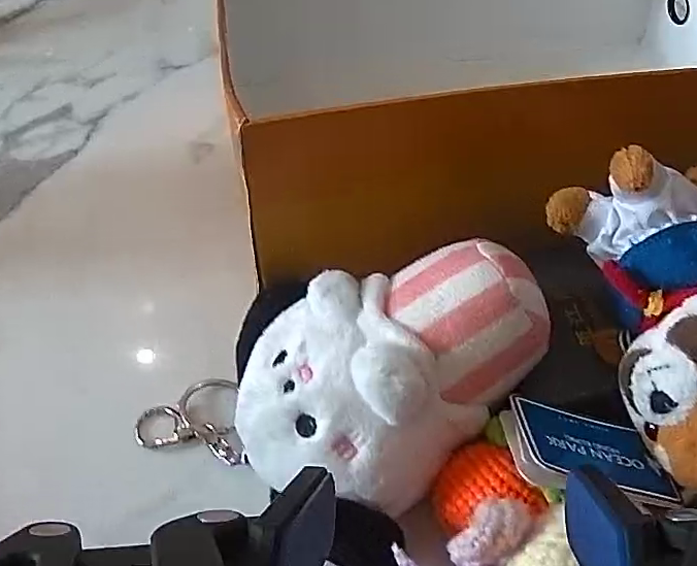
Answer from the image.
point (355, 72) z-depth:
47 centimetres.
depth reading for point (503, 106):
26 centimetres.
range offset point (279, 58) behind point (263, 440):
22 centimetres.
point (672, 443) observed depth:
22 centimetres.
Euclidean distance point (64, 283) to point (263, 440):
17 centimetres.
further back: point (108, 24) or point (64, 283):
Point (108, 24).
